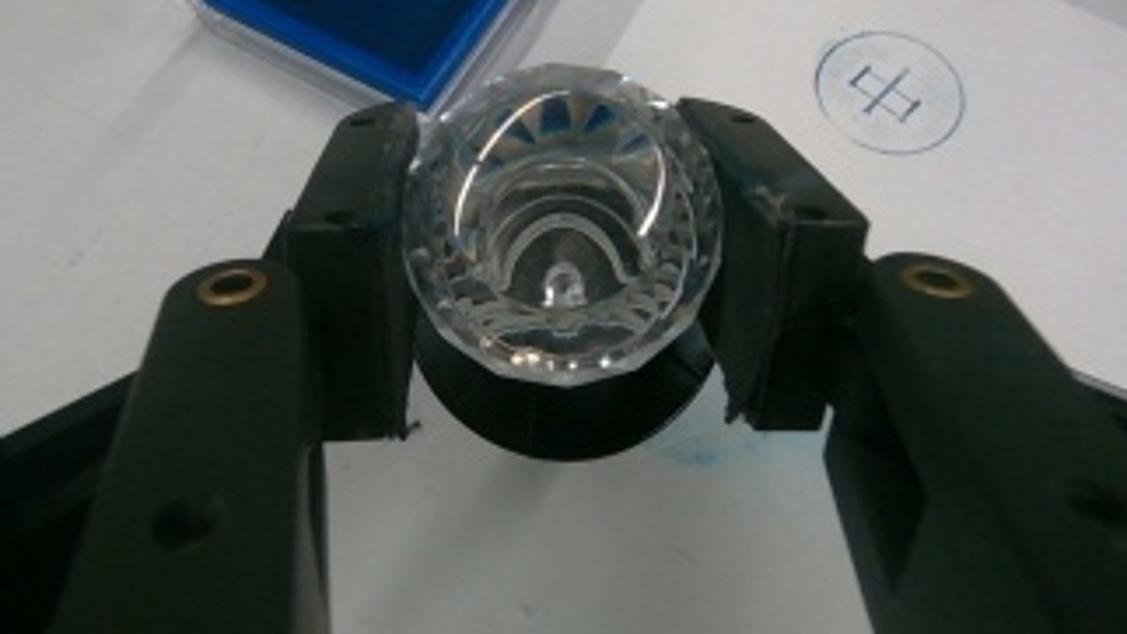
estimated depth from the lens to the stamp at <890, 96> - 20.9 centimeters.
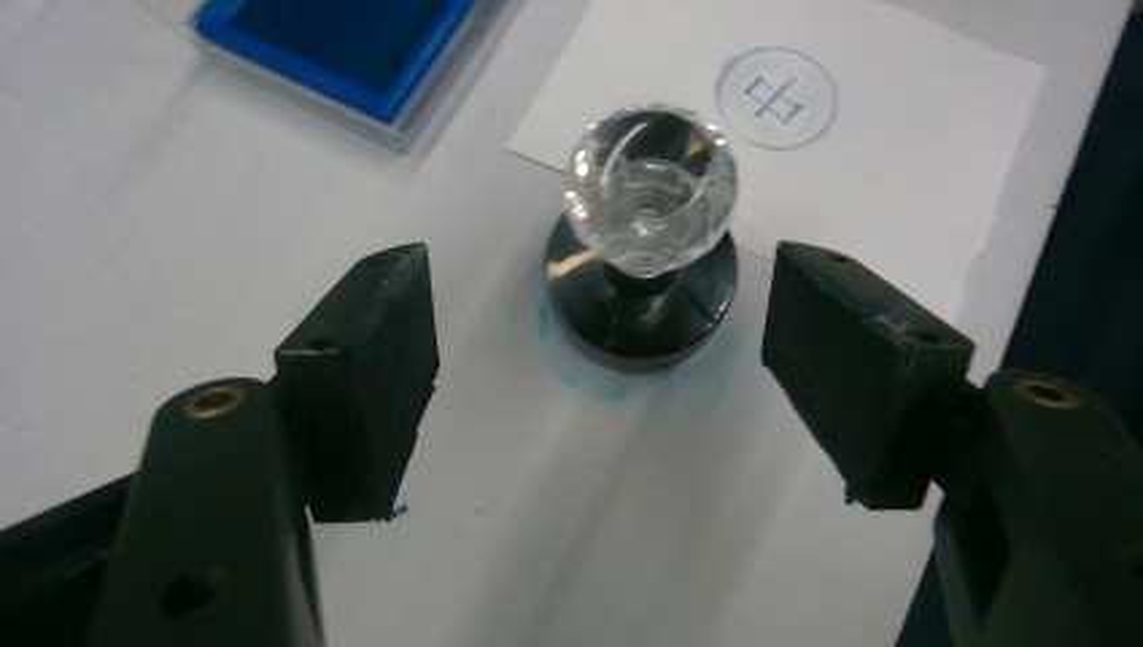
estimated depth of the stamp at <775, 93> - 19.6 centimeters.
